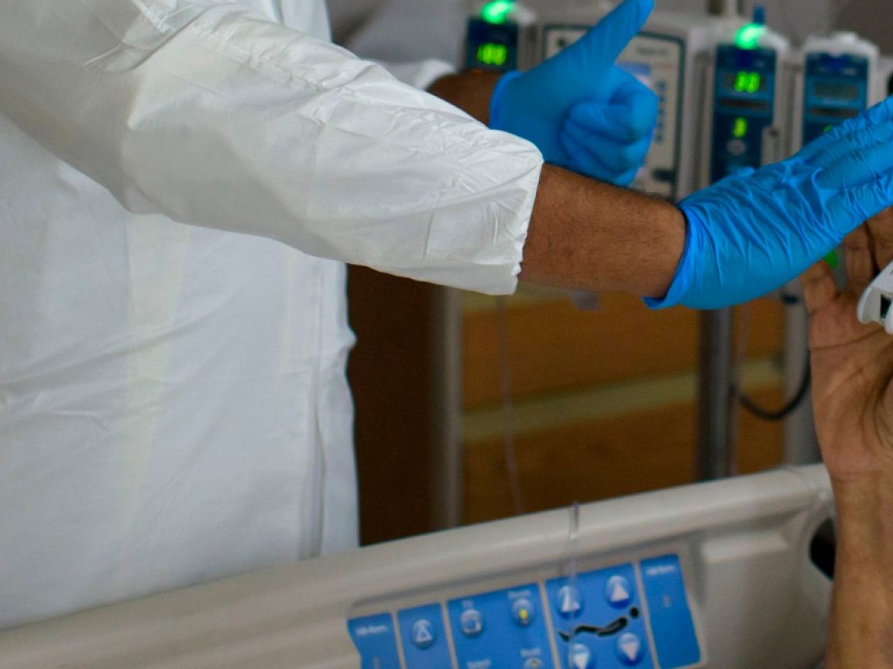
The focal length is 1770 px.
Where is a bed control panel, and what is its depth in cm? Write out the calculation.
Location: (545, 623)
Edges: (355, 640), (694, 613)
Apparent span = sqrt((694 - 355)^2 + (640 - 613)^2) = 340 px
True span: about 21.2 cm
Distance from the camera = focal length * true span / apparent span = 1770 * 21.2 / 340 = 110.4 cm
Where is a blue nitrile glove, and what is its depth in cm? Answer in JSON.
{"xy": [798, 205], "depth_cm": 106.6}
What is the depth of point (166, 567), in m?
1.10
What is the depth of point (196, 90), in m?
0.92
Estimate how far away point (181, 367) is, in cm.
108.3
